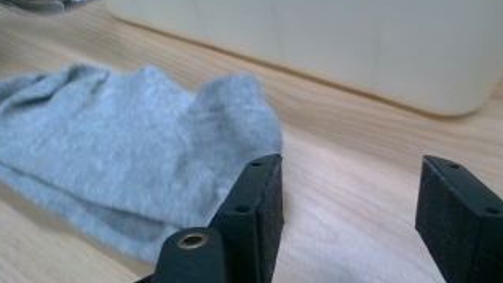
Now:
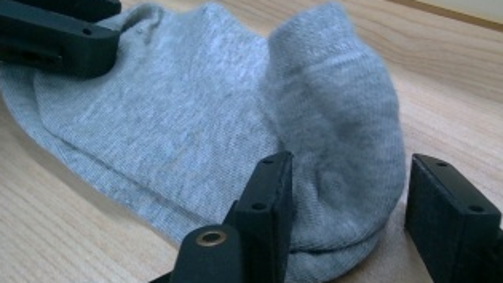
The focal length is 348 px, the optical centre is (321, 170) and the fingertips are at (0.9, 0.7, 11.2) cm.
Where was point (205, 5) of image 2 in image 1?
[144, 67]
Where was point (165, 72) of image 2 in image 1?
[105, 114]
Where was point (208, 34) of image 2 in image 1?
[143, 85]
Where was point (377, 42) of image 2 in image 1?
[273, 104]
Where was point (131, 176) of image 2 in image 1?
[68, 189]
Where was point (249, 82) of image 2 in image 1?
[172, 118]
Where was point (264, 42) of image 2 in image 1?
[189, 94]
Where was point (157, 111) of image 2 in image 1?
[95, 141]
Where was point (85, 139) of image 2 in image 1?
[32, 166]
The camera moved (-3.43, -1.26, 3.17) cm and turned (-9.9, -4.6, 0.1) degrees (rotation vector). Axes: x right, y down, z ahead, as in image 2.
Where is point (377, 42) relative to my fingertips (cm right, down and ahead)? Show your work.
Same point in image 1: (273, 104)
Lens distortion: small
Without the rotation = (273, 104) rotated by (9.9, 4.6, -0.1) degrees = (299, 40)
Parallax in x = 299 - 377 = -78 px
Pixels from centre = 299 - 321 = -22 px
Depth = (focal length * move right - pixels from centre * move ahead) / parallax = (348 * (-3.43) - (-22) * 3.17) / (-78) = (-1193.64 - (-69.74)) / (-78) = -1123.9 / (-78) = 14.4 cm
Right of the camera = (x - centre x) * depth / focal length = (377 - 321) * 14.4 / 348 = 2.3 cm
Down from the camera = (y - centre y) * depth / focal length = (42 - 170) * 14.4 / 348 = -5.3 cm
Offset = (right, down, depth) - fingertips = (2.3, -5.3, 14.4) - (0.9, 0.7, 11.2) = (1.4, -6.0, 3.2) cm
Would closing now pinch that exact spot? no
